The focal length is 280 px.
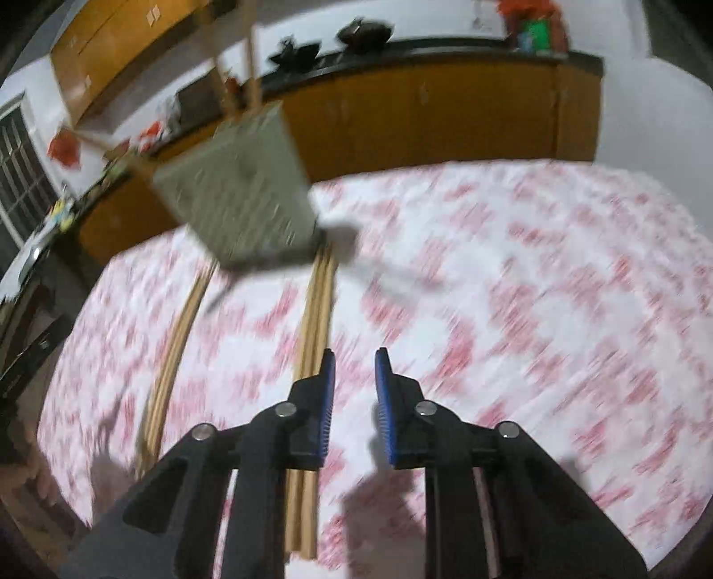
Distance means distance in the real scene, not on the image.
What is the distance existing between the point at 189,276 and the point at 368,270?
0.242 m

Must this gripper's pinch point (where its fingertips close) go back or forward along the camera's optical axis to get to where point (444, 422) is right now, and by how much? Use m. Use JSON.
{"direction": "back", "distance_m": 0.056}

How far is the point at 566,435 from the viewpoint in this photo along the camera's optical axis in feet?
0.370

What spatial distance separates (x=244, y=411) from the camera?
0.180 meters

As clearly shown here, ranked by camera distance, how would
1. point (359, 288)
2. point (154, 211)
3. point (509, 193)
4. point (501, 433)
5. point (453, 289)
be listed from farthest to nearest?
1. point (154, 211)
2. point (509, 193)
3. point (359, 288)
4. point (453, 289)
5. point (501, 433)

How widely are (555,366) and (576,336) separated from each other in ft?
0.110

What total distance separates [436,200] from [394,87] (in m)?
1.120

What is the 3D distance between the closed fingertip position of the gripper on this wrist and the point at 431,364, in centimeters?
6.8

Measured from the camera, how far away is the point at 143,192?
4.550ft

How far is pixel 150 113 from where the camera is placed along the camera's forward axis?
55.56 inches

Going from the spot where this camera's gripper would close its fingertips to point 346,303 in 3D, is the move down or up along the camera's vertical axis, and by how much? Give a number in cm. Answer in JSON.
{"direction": "up", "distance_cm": 2.6}

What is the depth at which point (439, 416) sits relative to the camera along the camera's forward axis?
0.076 metres

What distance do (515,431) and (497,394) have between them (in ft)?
0.305

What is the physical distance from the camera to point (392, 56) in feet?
2.945

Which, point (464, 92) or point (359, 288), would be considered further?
point (464, 92)

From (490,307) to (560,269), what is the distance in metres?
0.086

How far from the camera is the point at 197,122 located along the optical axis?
1.107m

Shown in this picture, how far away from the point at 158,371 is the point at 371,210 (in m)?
0.298

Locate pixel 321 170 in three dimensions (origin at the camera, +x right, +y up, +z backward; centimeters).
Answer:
(-18.4, 65.2, -138.5)

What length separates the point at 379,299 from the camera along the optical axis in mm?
220

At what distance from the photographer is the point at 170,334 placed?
0.835 feet

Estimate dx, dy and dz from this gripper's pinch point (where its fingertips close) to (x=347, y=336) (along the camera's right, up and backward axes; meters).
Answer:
(-0.006, 0.002, -0.075)

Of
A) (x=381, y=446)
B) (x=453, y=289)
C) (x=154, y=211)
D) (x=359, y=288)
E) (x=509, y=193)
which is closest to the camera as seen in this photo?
(x=381, y=446)

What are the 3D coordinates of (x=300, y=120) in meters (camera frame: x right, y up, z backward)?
(-0.273, 0.847, -1.160)

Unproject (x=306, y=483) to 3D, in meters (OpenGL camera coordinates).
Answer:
(-0.030, -0.119, -0.137)

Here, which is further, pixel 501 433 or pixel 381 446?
pixel 381 446

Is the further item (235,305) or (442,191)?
(442,191)
